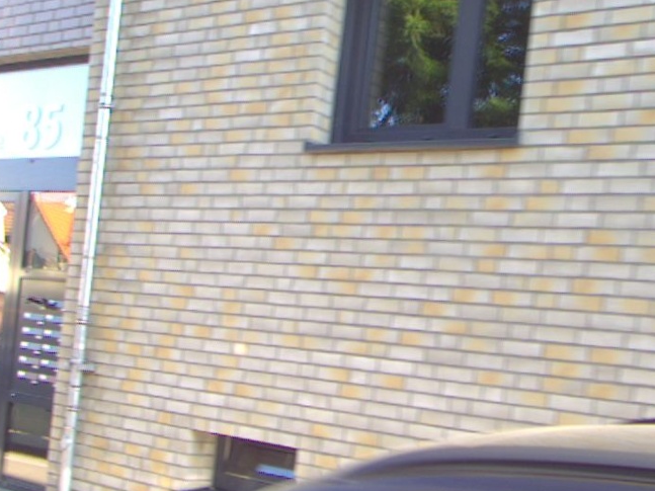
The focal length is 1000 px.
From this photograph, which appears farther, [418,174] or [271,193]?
[271,193]

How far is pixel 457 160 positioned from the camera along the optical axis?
547 centimetres

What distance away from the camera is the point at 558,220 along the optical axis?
16.5ft

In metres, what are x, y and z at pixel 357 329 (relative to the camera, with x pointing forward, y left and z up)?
(5.72, -0.18, -0.46)

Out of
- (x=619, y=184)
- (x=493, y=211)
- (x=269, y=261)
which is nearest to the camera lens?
(x=619, y=184)

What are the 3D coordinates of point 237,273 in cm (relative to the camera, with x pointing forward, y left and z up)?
(632, 55, -18)

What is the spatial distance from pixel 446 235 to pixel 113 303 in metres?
2.70

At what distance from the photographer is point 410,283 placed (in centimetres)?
552

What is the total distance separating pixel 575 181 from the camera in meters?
5.00

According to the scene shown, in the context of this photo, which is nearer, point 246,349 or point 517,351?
point 517,351

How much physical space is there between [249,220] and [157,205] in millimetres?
861

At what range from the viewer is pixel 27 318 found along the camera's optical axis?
7.92 m

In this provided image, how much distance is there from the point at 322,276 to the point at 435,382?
3.35 feet

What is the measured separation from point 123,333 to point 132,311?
17 centimetres

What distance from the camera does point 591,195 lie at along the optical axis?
16.1 ft

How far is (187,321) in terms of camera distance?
6.55 metres

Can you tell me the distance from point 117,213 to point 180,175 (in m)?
0.65

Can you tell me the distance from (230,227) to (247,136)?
1.83 feet

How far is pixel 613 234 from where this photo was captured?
15.8 feet

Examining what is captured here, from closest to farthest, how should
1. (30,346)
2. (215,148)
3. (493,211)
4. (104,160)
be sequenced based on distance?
(493,211) → (215,148) → (104,160) → (30,346)

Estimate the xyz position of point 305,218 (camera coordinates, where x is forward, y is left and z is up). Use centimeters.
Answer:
(607, 12, 15)

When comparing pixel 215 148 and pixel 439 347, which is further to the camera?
pixel 215 148

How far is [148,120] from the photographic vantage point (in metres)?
7.06
